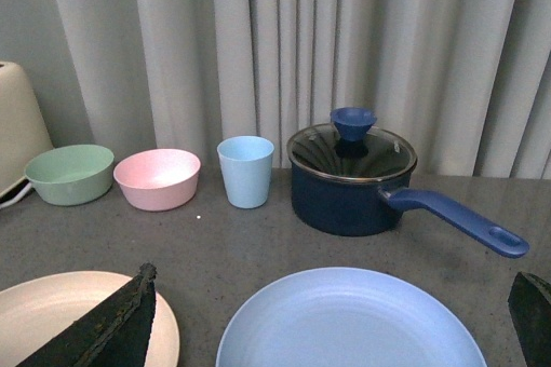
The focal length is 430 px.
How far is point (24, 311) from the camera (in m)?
0.414
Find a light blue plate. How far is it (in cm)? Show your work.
Position in the image: (352, 362)
Opposite edges: (217, 355), (482, 355)
Size in pixels = 482 - 217 = 265 px
Actual size ≈ 22.3 cm
Distance = focal length · actual size / size in pixels = 430 · 22.3 / 265 = 36.2 cm
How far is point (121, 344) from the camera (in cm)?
8.3
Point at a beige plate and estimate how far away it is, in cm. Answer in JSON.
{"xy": [12, 339], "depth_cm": 39.1}
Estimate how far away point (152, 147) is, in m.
0.744
